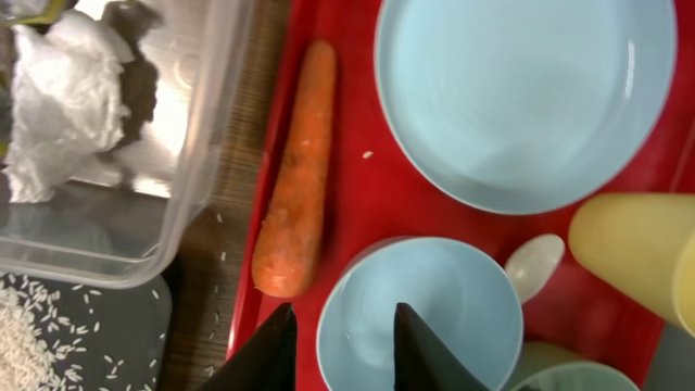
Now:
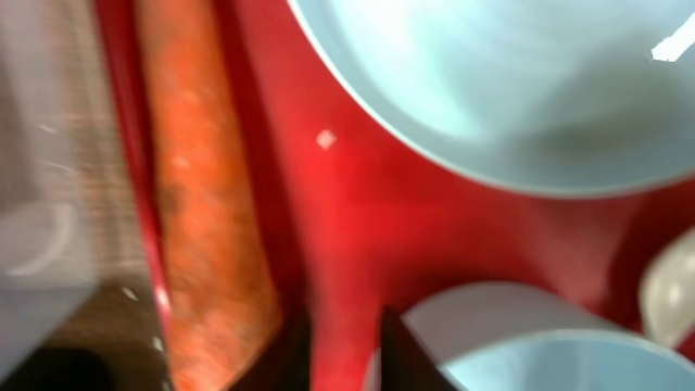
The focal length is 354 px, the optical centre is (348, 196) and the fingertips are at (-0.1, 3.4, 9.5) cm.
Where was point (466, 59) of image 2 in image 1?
[447, 134]
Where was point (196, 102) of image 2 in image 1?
[321, 118]
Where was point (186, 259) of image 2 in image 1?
[293, 192]
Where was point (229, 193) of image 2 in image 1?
[322, 165]
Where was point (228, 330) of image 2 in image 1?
[303, 235]
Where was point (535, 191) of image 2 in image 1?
[467, 202]
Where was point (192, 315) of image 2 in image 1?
[287, 222]
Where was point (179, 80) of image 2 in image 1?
[316, 106]
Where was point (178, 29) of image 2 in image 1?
[322, 83]
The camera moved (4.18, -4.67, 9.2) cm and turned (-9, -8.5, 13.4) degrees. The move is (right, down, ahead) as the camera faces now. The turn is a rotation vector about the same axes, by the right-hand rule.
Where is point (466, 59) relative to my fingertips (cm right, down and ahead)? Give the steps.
Match in image 1: (447, 134)
Lens distortion: small
Without the rotation = (447, 134) rotated by (9, 8.5, -13.4) degrees = (486, 39)
Parallax in x = 486 - 466 = 20 px
Pixels from centre = 486 - 348 = 138 px
Depth = (focal length · move right - pixels from centre · move ahead) / parallax = (354 · 4.18 - 138 · 9.2) / 20 = (1479.72 - 1269.6) / 20 = 210.12 / 20 = 10.5 cm
Right of the camera = (x - centre x) · depth / focal length = (466 - 348) · 10.5 / 354 = 3.5 cm
Down from the camera = (y - centre y) · depth / focal length = (59 - 196) · 10.5 / 354 = -4.1 cm
From the fingertips = (right, down, depth) - fingertips = (3.5, -4.1, 10.5) - (-0.1, 3.4, 9.5) = (3.6, -7.5, 1.0) cm
Between the fingers? no
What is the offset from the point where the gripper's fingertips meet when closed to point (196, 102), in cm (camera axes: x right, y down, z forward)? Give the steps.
Match in image 1: (321, 118)
Lens distortion: small
Without the rotation = (321, 118) rotated by (9, 8.5, -13.4) degrees = (348, 61)
Parallax in x = 348 - 196 = 152 px
Pixels from centre = 348 - 348 = 0 px
Depth = (focal length · move right - pixels from centre · move ahead) / parallax = (354 · 4.18 - 0 · 9.2) / 152 = (1479.72 - 0) / 152 = 1479.72 / 152 = 9.7 cm
Right of the camera = (x - centre x) · depth / focal length = (196 - 348) · 9.7 / 354 = -4.2 cm
Down from the camera = (y - centre y) · depth / focal length = (102 - 196) · 9.7 / 354 = -2.6 cm
From the fingertips = (right, down, depth) - fingertips = (-4.2, -2.6, 9.7) - (-0.1, 3.4, 9.5) = (-4.1, -6.0, 0.2) cm
Between the fingers? no
